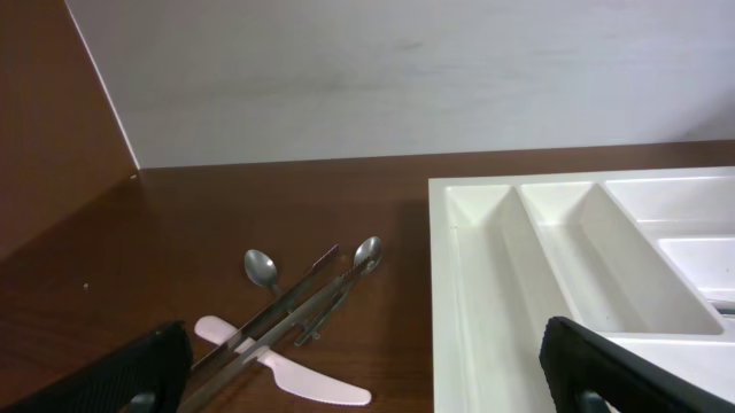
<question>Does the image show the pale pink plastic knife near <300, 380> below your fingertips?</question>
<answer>yes</answer>
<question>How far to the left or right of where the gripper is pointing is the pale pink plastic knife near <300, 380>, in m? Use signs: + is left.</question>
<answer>0.050</answer>
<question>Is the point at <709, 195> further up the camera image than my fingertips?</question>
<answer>yes</answer>
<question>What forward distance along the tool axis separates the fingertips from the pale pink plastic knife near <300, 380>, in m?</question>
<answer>0.118</answer>
